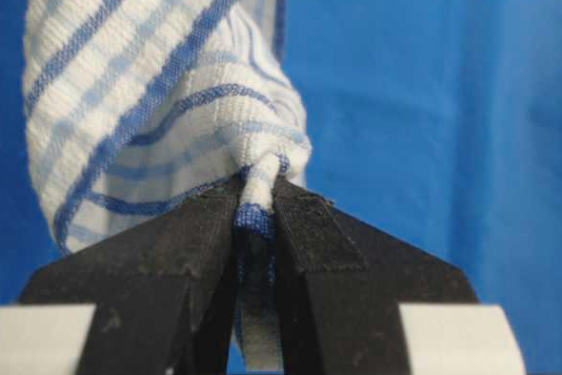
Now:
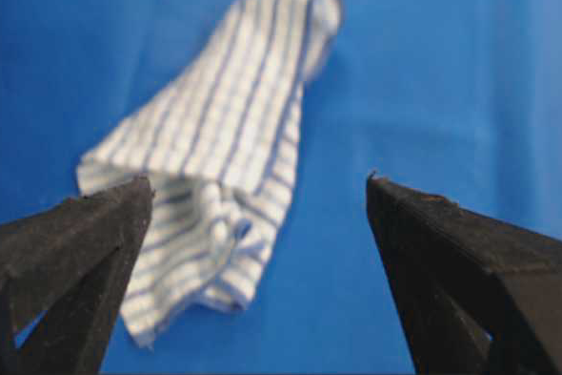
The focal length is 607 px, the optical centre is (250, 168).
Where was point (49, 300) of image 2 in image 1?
on the gripper
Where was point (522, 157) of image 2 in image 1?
[480, 143]
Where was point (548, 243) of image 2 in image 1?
on the gripper
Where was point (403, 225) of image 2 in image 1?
on the gripper
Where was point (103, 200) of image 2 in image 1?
on the gripper
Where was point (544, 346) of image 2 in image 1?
on the gripper
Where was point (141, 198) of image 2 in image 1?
on the gripper
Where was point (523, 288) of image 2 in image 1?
on the gripper
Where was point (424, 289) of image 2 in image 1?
on the gripper
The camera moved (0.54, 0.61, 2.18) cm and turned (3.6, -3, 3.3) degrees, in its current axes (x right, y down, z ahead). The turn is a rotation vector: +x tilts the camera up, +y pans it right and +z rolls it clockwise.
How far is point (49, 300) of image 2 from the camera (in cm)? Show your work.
Same point in image 1: it moves with the camera, so can't triangulate
Depth by eye ≈ 10.5 cm
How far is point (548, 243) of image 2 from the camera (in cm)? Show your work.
Same point in image 1: it moves with the camera, so can't triangulate
Depth by eye ≈ 10.4 cm
